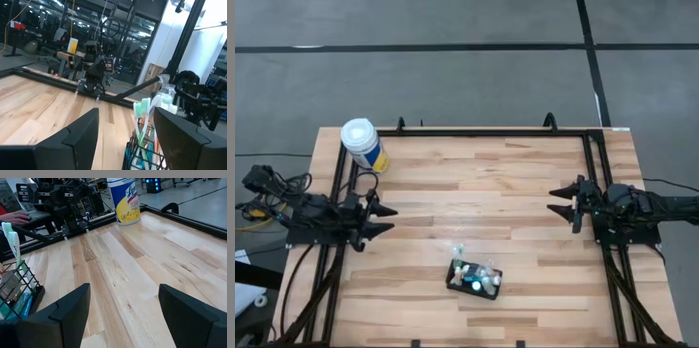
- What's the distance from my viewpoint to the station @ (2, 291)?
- 283mm
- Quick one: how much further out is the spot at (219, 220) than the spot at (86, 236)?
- 1711mm
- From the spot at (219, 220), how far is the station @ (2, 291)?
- 2899mm
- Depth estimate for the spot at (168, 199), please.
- 3962mm
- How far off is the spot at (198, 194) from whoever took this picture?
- 3673mm
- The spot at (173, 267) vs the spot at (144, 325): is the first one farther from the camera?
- yep
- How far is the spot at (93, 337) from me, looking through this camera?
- 258mm
